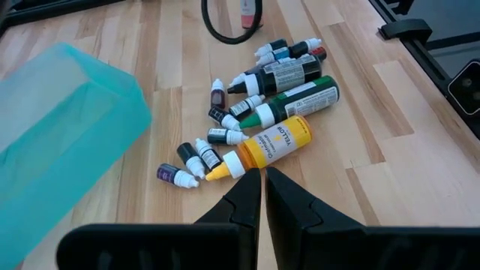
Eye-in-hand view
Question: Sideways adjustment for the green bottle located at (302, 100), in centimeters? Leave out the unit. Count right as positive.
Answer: 5.8

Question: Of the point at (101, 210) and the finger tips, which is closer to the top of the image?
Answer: The finger tips.

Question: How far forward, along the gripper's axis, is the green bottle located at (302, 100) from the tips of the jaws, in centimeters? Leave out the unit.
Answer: 17.4

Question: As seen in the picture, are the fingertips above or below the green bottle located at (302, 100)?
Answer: Below.

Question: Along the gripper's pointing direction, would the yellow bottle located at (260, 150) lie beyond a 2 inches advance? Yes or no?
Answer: Yes.

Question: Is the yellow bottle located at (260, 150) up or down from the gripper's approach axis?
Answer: down

